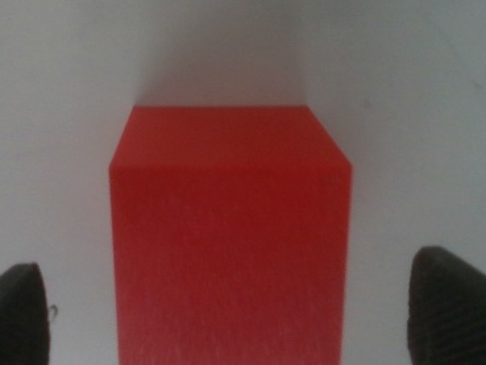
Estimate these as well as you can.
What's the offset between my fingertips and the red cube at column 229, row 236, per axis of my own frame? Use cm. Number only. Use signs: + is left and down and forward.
[0.1, -1.3, 0.4]

